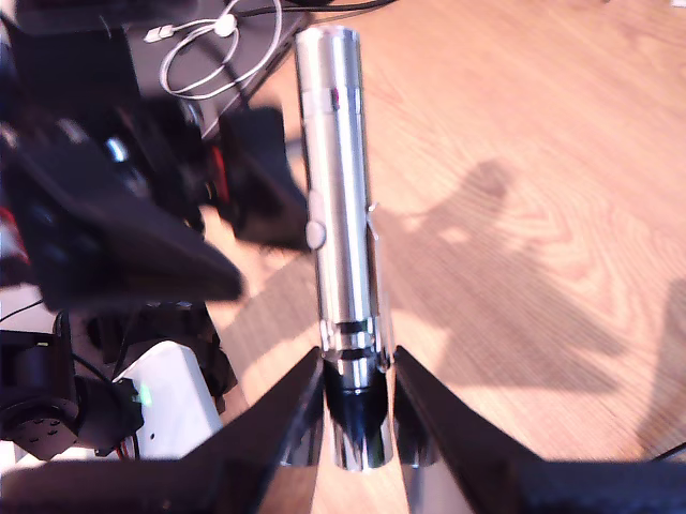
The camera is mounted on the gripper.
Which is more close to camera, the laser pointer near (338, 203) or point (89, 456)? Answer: The laser pointer near (338, 203)
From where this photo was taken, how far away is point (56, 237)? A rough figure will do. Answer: About 0.16 m
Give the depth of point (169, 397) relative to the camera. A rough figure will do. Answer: About 0.47 m
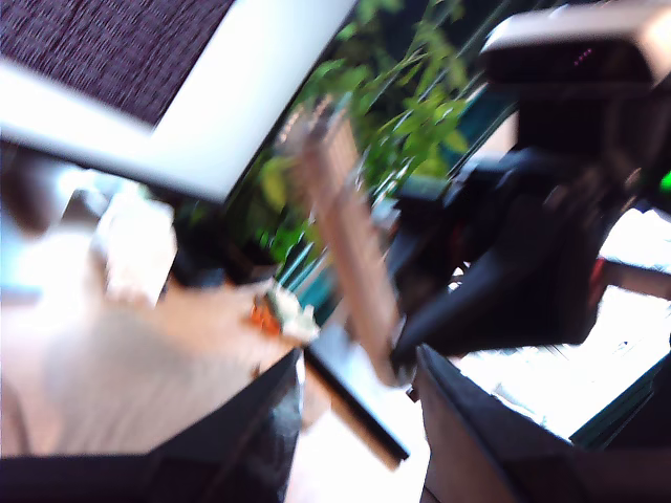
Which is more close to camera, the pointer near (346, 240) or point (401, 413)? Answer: The pointer near (346, 240)
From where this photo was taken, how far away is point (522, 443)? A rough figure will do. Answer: About 0.08 m
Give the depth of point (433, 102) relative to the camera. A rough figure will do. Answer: About 0.82 m
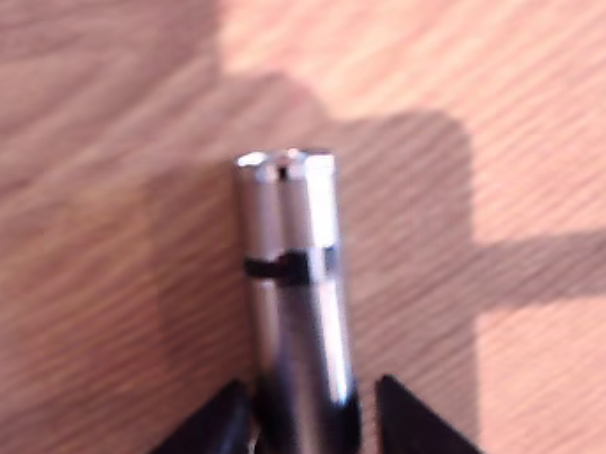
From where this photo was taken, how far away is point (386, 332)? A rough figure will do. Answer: About 0.14 m
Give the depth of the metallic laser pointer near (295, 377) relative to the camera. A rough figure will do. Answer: About 0.12 m
